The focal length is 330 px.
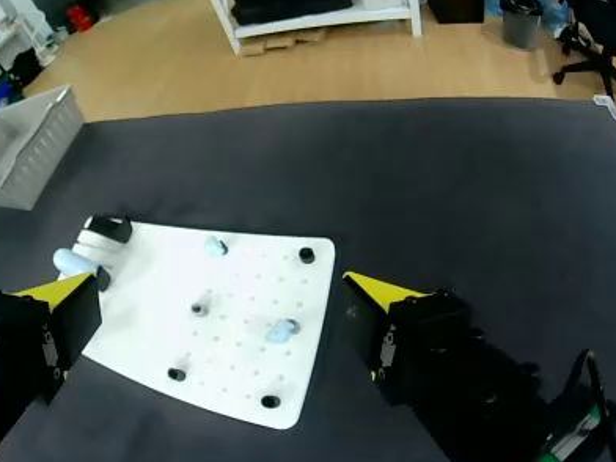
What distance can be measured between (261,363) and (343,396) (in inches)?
2.68

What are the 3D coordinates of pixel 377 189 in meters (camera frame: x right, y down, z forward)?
(0.066, -0.037, 0.306)

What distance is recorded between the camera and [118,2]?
9.113 feet

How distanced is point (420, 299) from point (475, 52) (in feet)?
5.96

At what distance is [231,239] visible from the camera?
1.002 ft

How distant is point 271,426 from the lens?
0.719 feet

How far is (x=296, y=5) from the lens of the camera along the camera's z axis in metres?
1.59

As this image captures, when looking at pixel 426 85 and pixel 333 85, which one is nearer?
pixel 426 85

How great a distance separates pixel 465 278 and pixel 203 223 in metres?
0.25

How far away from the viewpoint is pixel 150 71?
195.9cm

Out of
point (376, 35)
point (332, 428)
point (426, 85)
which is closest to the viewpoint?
point (332, 428)

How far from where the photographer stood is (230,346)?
0.26 metres

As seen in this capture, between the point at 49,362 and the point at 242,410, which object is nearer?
the point at 49,362

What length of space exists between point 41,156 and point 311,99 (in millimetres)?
1270

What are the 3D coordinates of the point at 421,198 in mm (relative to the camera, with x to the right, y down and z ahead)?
(105, -25, 292)

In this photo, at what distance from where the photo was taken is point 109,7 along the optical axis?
2813 mm

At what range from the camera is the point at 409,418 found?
0.21 m

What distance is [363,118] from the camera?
354 millimetres

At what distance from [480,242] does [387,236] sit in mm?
84

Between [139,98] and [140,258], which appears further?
[139,98]

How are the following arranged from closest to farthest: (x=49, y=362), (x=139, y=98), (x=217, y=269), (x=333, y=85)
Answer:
(x=49, y=362) < (x=217, y=269) < (x=333, y=85) < (x=139, y=98)

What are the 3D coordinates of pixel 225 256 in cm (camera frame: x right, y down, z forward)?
(-7.4, 2.5, 29.8)

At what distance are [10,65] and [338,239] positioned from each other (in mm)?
4435
